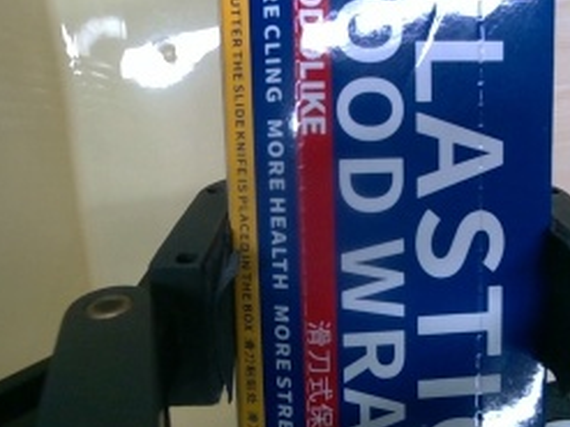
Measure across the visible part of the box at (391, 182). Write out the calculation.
Actual span: about 5.4 cm
Edges: (231, 182), (550, 182)
Apparent span = 550 - 231 = 319 px
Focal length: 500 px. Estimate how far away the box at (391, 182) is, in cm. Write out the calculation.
Depth = focal length * actual span / apparent span = 500 * 5.4 / 319 = 8.5 cm
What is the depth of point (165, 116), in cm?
33.2
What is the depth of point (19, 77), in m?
0.27
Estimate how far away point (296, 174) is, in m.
0.08
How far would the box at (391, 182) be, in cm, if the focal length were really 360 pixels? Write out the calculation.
Depth = focal length * actual span / apparent span = 360 * 5.4 / 319 = 6.1 cm
